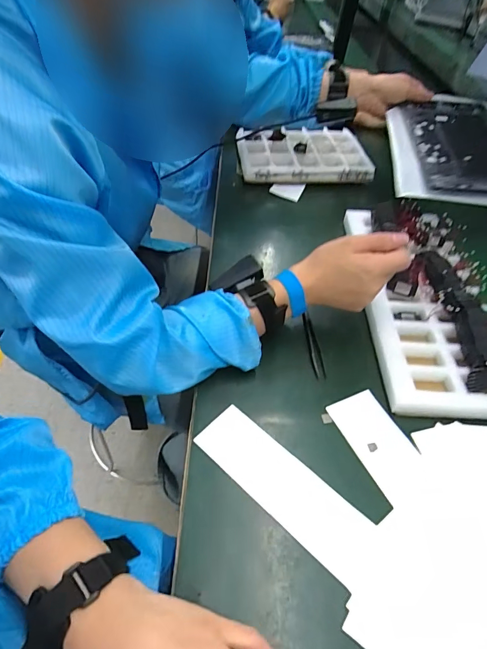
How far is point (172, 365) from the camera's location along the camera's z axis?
0.400m

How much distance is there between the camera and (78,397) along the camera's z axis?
2.095ft

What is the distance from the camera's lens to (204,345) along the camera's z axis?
1.321 ft

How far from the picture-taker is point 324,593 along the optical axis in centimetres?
30.8

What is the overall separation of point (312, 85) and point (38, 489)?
2.345 ft

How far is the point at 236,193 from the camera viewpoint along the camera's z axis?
0.761m

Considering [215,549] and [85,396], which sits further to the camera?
[85,396]

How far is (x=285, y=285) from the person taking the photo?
45.6 centimetres

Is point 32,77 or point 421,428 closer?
point 32,77

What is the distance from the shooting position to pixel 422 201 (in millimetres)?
605

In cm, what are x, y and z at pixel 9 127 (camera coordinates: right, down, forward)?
(-18.9, -15.9, 31.0)

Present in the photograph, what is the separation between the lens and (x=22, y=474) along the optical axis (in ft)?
0.983

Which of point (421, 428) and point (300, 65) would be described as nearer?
point (421, 428)

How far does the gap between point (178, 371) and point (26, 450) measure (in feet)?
0.498

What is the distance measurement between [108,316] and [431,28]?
8.446 ft

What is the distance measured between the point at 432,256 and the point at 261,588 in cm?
46.5

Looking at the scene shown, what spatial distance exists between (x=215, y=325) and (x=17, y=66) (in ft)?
0.917

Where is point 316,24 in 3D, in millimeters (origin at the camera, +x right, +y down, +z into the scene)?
(347, -1422, 1822)

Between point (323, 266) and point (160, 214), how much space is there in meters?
1.260

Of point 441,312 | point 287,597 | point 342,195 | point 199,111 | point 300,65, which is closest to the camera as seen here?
point 287,597

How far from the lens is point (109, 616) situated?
248 mm

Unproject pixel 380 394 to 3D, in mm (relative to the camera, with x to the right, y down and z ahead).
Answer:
(155, 79, 434)

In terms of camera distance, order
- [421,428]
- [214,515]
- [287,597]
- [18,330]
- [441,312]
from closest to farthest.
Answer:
[287,597] → [214,515] → [421,428] → [441,312] → [18,330]
